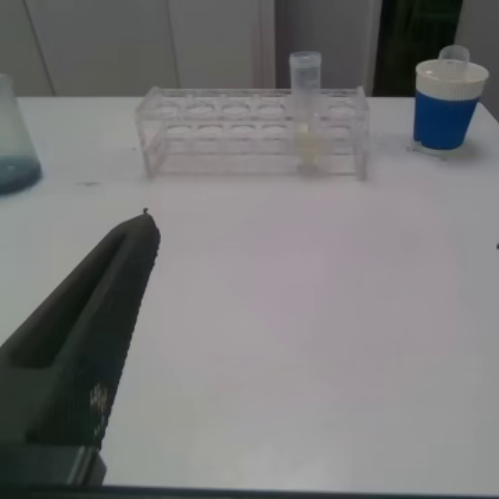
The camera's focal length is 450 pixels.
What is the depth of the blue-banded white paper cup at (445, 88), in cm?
48.3
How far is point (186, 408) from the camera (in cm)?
27.8
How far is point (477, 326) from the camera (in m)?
0.325
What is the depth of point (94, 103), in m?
0.663
